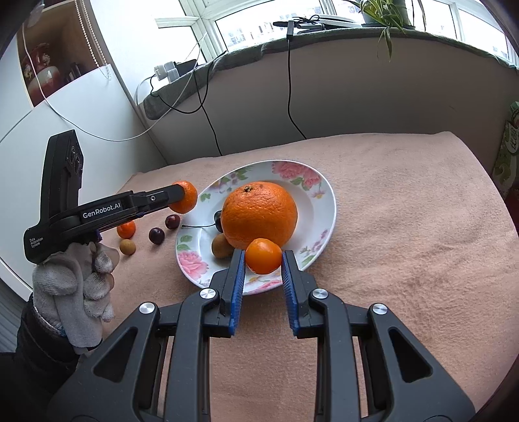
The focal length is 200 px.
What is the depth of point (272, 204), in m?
0.166
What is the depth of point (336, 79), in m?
0.345
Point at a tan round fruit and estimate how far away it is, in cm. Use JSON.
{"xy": [220, 248], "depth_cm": 19.7}
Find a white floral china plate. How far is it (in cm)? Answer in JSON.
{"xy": [308, 188], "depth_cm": 21.6}
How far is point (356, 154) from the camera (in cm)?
26.4
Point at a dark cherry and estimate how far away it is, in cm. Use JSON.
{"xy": [155, 235], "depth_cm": 26.3}
